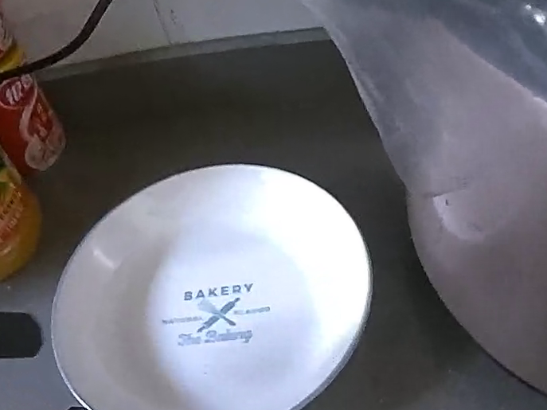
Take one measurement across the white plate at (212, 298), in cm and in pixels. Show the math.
Physical size ≈ 17.5 cm
Opposite edges: (63, 379), (358, 231)
Apparent size = √((358 − 63)² + (379 − 231)²) = 330 px
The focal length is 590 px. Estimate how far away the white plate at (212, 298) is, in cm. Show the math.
Depth = focal length × physical size / apparent size = 590 × 17.5 / 330 = 31.3 cm
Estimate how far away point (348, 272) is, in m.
0.30
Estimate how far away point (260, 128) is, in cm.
40.6
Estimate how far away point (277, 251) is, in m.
0.34
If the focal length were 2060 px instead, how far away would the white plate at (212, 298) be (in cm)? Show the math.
Depth = focal length × physical size / apparent size = 2060 × 17.5 / 330 = 109.2 cm
